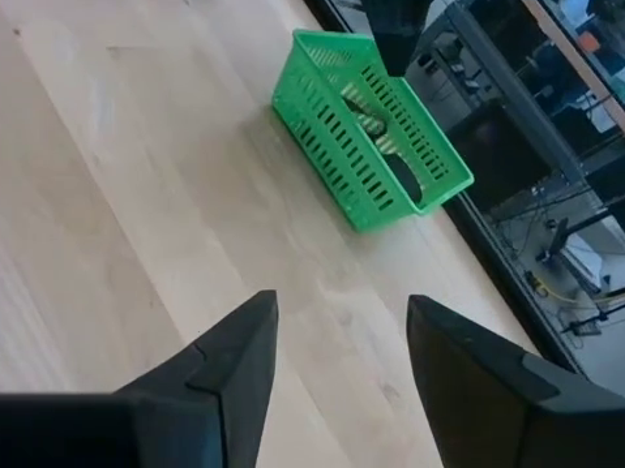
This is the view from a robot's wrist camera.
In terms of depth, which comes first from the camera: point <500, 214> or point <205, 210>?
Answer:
point <205, 210>
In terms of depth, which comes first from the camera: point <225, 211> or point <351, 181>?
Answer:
point <225, 211>
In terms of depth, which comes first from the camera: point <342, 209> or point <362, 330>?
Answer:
point <362, 330>
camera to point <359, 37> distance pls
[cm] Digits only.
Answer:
34.5
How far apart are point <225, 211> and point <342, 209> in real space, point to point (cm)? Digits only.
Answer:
10.2
